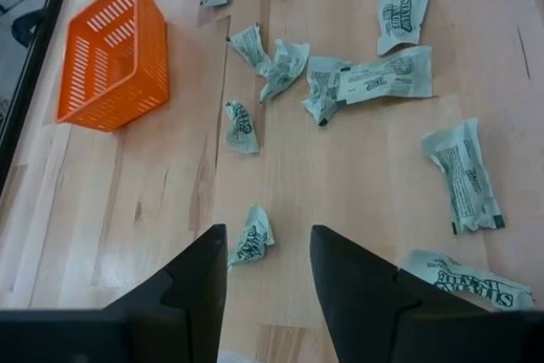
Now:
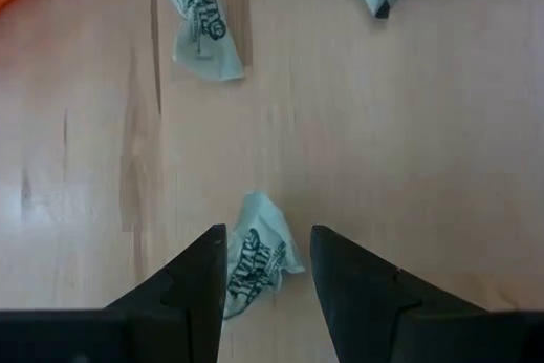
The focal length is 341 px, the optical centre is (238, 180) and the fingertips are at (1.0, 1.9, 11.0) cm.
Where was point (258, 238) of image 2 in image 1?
[255, 230]
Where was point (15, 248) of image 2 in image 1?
[127, 240]
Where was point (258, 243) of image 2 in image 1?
[255, 232]
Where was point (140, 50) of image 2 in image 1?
[210, 138]
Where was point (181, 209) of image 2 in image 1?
[220, 218]
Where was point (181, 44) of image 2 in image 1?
[228, 135]
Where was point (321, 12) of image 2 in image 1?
[297, 122]
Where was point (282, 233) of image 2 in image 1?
[266, 226]
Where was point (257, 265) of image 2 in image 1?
[253, 244]
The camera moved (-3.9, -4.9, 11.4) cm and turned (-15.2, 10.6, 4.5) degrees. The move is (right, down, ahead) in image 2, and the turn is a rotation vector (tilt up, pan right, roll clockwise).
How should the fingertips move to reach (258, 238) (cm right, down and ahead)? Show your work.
Same point in image 1: (255, 230)
Lens distortion: small
With the camera's turn undone = (255, 230) rotated by (15.2, -10.6, -4.5) degrees = (192, 140)
Shift in y = 140 - 238 = -98 px
Pixels from centre = 140 - 180 = -40 px
Depth = (focal length * move down - pixels from centre * move ahead) / shift = (341 * (-4.9) - (-40) * 11.4) / (-98) = (-1670.9 - (-456)) / (-98) = -1214.9 / (-98) = 12.4 cm
Right of the camera = (x - centre x) * depth / focal length = (258 - 238) * 12.4 / 341 = 0.7 cm
Down from the camera = (y - centre y) * depth / focal length = (238 - 180) * 12.4 / 341 = 2.1 cm
From the fingertips = (right, down, depth) - fingertips = (0.7, 2.1, 12.4) - (1.0, 1.9, 11.0) = (-0.3, 0.2, 1.4) cm
Between the fingers? maybe
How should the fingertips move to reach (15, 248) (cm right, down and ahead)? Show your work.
Same point in image 1: (127, 240)
Lens distortion: small
With the camera's turn undone = (127, 240) rotated by (15.2, -10.6, -4.5) degrees = (56, 162)
Shift in y = 162 - 248 = -86 px
Pixels from centre = 162 - 180 = -18 px
Depth = (focal length * move down - pixels from centre * move ahead) / shift = (341 * (-4.9) - (-18) * 11.4) / (-86) = (-1670.9 - (-205.2)) / (-86) = -1465.7 / (-86) = 17.0 cm
Right of the camera ≈ -11.3 cm
Down from the camera ≈ 3.4 cm
From the fingertips = (right, down, depth) - fingertips = (-11.3, 3.4, 17.0) - (1.0, 1.9, 11.0) = (-12.3, 1.5, 6.0) cm
Between the fingers? no
